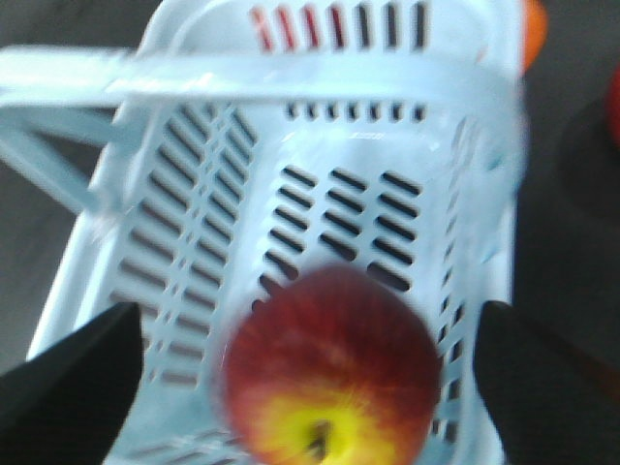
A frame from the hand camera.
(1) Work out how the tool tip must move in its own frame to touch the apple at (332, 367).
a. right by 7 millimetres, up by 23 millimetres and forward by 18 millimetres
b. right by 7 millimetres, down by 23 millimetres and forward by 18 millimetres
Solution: b.
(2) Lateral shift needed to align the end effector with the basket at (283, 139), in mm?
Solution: Left by 19 millimetres.
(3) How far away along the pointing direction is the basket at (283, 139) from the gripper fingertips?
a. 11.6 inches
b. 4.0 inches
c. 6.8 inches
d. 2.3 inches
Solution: a.
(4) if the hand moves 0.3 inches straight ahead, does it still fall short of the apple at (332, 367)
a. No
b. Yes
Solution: b.
